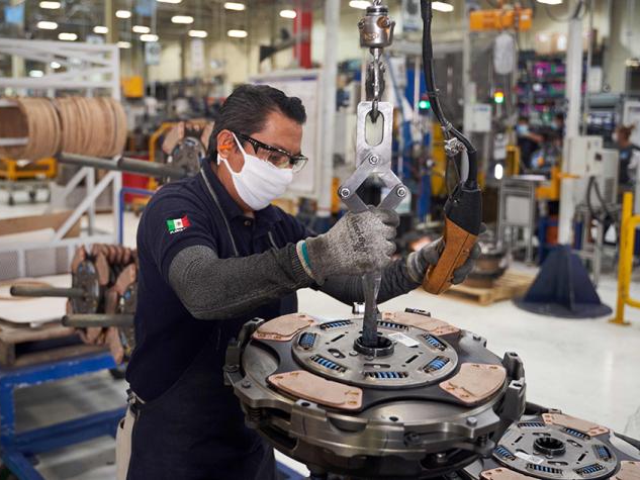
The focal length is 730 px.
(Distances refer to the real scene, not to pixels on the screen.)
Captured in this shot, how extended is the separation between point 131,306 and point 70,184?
2853mm

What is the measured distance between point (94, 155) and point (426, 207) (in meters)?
5.33

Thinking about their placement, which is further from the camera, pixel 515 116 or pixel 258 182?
pixel 515 116

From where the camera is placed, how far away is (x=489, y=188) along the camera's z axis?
965 centimetres

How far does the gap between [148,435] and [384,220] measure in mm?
939

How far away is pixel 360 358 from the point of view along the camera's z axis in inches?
61.4

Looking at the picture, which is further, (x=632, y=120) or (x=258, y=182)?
(x=632, y=120)

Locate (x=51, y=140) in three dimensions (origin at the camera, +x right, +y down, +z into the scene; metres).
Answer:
(-1.70, -0.63, 4.62)

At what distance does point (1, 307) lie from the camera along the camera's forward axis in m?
4.19

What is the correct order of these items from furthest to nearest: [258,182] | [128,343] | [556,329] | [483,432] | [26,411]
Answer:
[556,329] > [26,411] > [128,343] > [258,182] > [483,432]

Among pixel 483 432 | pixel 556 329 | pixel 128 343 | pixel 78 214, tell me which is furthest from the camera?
pixel 556 329

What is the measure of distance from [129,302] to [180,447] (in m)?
1.34

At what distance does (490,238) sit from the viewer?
7917 millimetres

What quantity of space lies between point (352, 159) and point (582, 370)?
158 inches

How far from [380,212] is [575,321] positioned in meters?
5.35

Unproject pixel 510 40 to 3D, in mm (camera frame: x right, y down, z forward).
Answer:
(2142, -2245, 8316)

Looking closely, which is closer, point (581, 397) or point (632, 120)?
point (581, 397)

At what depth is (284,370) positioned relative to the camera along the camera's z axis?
149 centimetres

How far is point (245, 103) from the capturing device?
1899 millimetres

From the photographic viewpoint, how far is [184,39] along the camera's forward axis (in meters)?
25.0

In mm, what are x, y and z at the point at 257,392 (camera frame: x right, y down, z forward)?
(-121, 294, 1412)

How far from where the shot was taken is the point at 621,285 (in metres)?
6.11

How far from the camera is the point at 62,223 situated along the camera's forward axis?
17.6 ft
